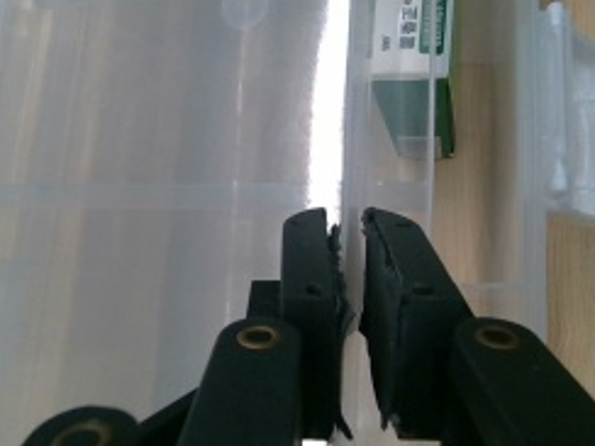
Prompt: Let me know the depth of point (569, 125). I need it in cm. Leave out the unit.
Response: 16.5

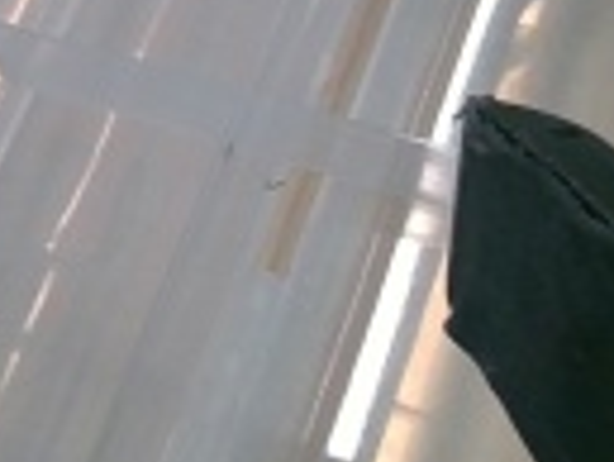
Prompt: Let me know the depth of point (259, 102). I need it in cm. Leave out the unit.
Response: 34.7

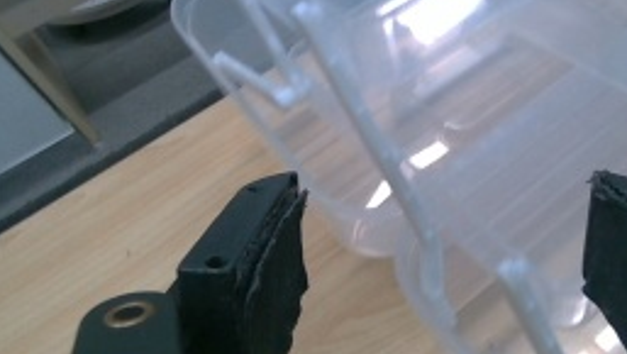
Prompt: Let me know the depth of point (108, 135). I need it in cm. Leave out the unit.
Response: 149.1

